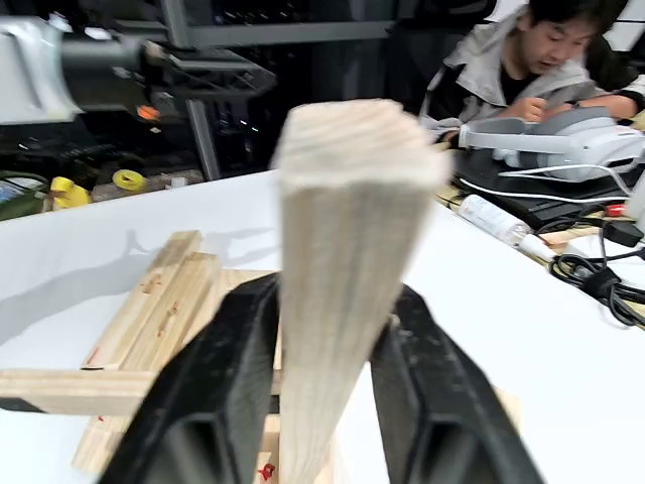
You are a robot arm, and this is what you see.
Which is nearer to the camera, would you say: pixel 109,240 or the leg at 338,252? Tell me briefly. -> The leg at 338,252 is closest.
What is the true 3D distance from pixel 321,289 to the leg at 338,252? Tell me briefly. -> Looks like 0.010 m.
quick q: pixel 553,450 farther from cam than pixel 43,42? -> Yes.
Depth estimate for pixel 321,289, please. Tell me briefly. -> Approximately 0.064 m.
